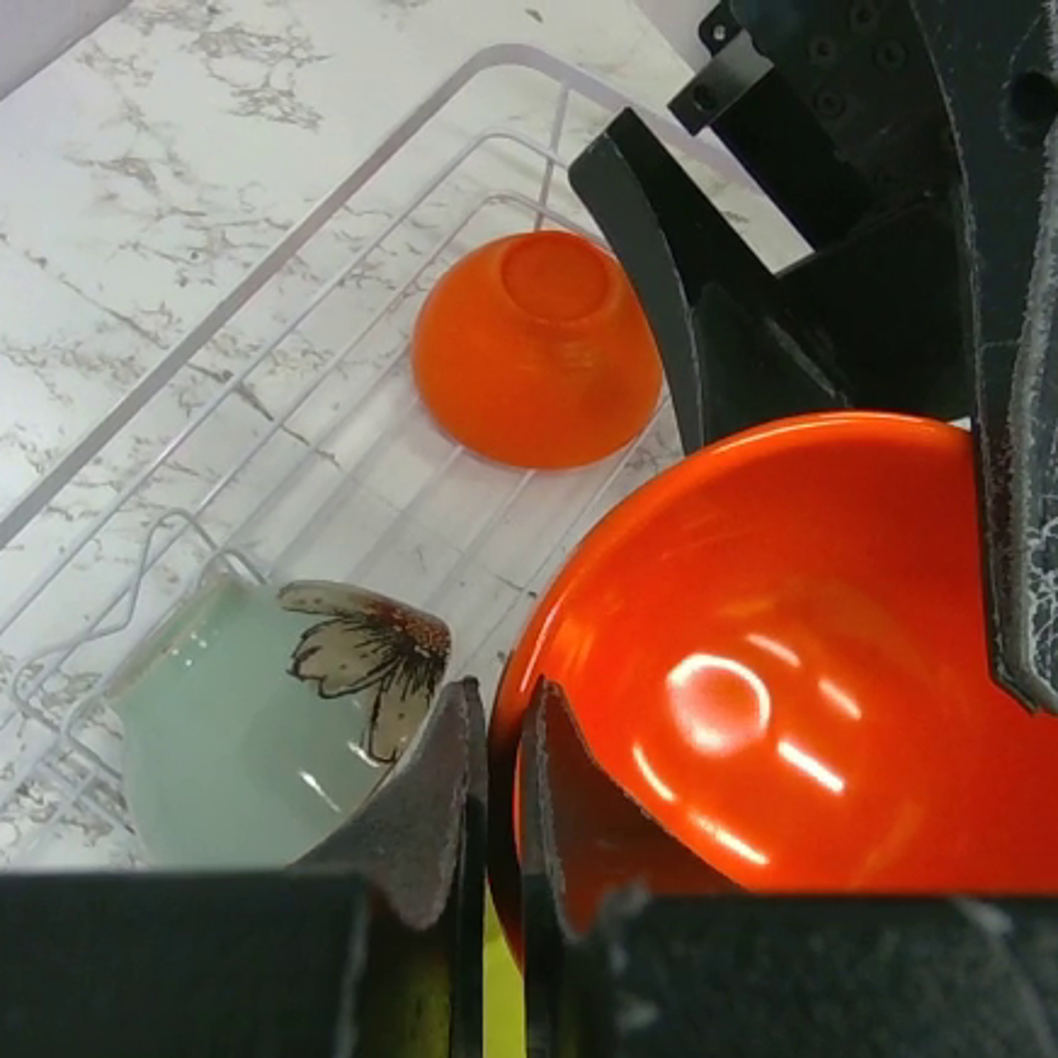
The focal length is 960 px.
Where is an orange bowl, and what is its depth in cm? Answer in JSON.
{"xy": [537, 353], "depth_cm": 37.2}
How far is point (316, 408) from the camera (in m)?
0.44
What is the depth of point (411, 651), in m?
0.28
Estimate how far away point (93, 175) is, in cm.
47.5
